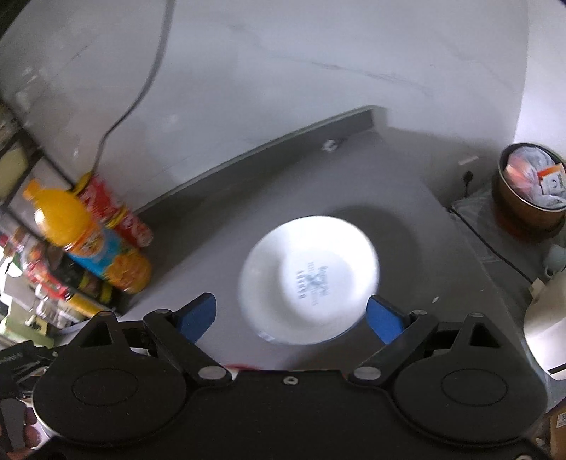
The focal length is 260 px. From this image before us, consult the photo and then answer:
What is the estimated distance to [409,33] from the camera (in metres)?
0.340

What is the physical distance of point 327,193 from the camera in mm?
418

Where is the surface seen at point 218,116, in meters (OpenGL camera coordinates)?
(-0.121, 0.202, -0.409)

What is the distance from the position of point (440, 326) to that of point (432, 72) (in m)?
0.547

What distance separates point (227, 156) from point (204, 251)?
0.183 m

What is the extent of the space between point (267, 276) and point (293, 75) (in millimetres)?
325

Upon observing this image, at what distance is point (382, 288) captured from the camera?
0.300m

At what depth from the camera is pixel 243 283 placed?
33.4cm

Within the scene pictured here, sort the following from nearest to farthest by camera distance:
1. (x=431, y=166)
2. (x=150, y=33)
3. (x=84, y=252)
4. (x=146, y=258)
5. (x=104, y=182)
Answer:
(x=150, y=33), (x=84, y=252), (x=104, y=182), (x=146, y=258), (x=431, y=166)

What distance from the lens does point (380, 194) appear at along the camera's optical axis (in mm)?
381

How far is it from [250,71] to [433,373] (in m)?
0.441

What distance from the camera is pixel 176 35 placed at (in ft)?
0.931

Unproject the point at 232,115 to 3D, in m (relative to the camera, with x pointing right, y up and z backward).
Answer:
(-0.098, 0.204, -0.416)

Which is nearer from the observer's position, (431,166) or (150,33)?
(150,33)

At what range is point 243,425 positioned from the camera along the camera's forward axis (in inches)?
1.60

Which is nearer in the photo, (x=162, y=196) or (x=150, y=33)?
(x=150, y=33)

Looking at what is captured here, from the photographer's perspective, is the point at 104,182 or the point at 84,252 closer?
the point at 84,252

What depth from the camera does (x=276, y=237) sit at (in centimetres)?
36.3

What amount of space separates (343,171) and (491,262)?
0.409m

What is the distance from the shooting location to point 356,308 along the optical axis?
0.274 m

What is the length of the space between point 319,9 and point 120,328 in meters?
0.457

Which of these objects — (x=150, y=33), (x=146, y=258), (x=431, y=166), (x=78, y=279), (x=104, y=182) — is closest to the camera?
(x=150, y=33)

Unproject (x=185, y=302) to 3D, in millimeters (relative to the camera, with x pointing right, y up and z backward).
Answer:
(-165, -109, -387)
